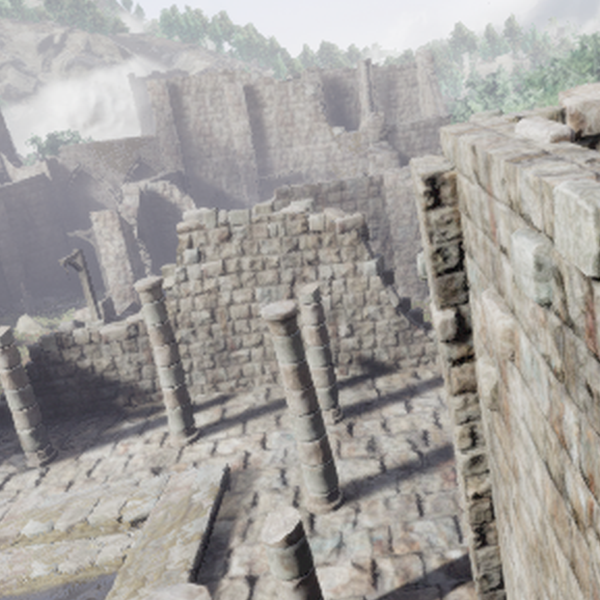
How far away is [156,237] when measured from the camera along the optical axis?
40114 mm

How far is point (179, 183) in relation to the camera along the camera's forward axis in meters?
47.3

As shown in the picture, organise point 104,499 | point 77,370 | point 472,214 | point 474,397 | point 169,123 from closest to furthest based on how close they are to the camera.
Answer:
1. point 472,214
2. point 474,397
3. point 104,499
4. point 77,370
5. point 169,123

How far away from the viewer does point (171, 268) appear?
722 inches

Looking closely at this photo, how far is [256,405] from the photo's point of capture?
17.4m

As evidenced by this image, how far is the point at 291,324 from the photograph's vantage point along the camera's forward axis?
1152 centimetres

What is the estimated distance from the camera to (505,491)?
6.19 m

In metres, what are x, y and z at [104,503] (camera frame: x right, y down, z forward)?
(-3.75, 4.04, 13.85)

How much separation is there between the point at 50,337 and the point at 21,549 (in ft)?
20.6

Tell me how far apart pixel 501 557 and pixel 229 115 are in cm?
4315

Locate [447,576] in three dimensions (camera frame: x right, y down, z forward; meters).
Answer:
(2.34, 4.36, 10.13)

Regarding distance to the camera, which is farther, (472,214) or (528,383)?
(472,214)

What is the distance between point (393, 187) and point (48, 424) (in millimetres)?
16237

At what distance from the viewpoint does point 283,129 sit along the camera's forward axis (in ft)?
157

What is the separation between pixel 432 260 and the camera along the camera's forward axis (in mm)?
6835

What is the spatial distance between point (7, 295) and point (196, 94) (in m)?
18.1

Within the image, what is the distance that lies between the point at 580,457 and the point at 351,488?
391 inches

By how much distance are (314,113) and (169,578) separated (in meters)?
40.4

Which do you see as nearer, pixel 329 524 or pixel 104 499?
pixel 329 524

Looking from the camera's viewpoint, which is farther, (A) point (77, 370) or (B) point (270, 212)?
(A) point (77, 370)

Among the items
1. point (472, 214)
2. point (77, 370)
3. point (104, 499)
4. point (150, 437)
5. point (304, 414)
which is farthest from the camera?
point (77, 370)

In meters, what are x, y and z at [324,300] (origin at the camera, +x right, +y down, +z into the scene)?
(0.74, 0.01, 17.60)

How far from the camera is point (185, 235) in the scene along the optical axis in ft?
57.8
